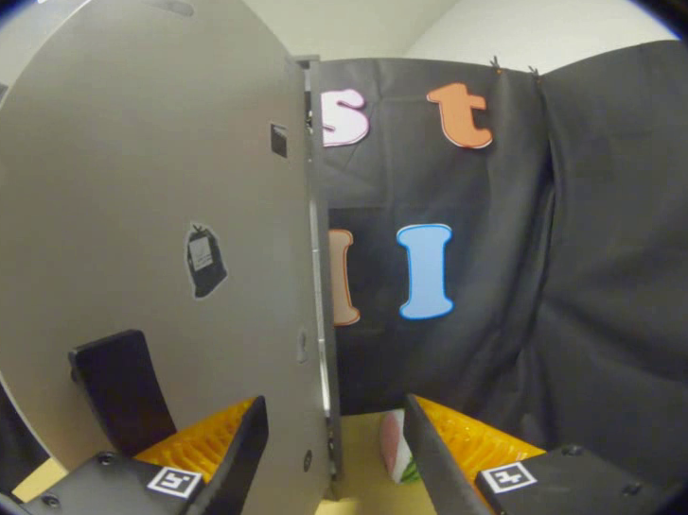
Query: Distance of the surface at (548, 301) from the lens?
Result: 69.8 cm.
Query: Distance of the surface at (503, 259) from the lens?
Result: 70.7 cm.
Query: Distance of the surface at (530, 272) from the lens?
Result: 71.4 cm.
Query: Distance of the surface at (337, 502) from the lens?
Result: 45.7 cm.
